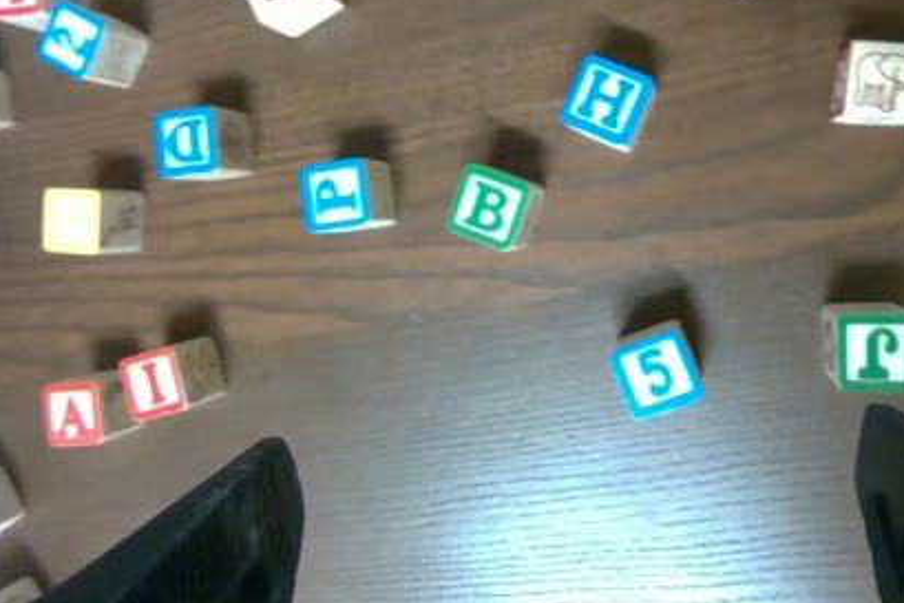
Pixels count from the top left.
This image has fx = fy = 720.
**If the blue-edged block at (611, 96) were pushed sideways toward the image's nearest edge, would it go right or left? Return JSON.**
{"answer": "right"}

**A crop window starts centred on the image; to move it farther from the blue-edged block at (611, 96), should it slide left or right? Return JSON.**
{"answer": "left"}

